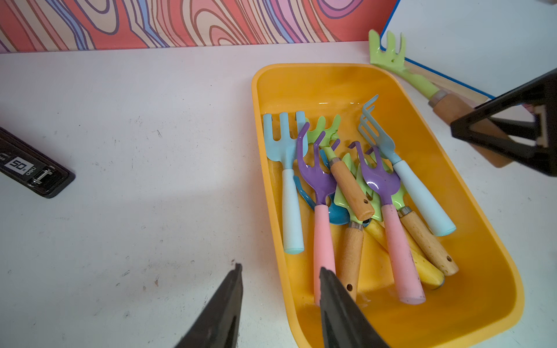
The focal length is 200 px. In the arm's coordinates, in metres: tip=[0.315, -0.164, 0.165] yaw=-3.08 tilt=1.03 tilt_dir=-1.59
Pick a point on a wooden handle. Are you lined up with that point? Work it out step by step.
Wooden handle: pixel (356, 198)
Going straight down, the gripper lands at: (261, 291)
Error right in the image ≈ 0.111 m
Error up in the image ≈ 0.092 m
Image right, in the arm's axes = (cos(yaw), sin(yaw)) = (cos(-3.08), sin(-3.08)) = (-0.998, -0.062)
Image up, in the arm's axes = (-sin(yaw), cos(yaw)) = (0.062, -0.998)
Move = error right * image right + error up * image up = 0.111 * (-0.998, -0.062) + 0.092 * (0.062, -0.998) = (-0.105, -0.099) m
New position = tip + move = (0.315, -0.164) + (-0.105, -0.099) = (0.210, -0.263) m
Distance to move = sqrt((-0.105)^2 + (-0.099)^2) = 0.144 m
Lined up (within 0.02 m)? 0.144 >= 0.02, so no
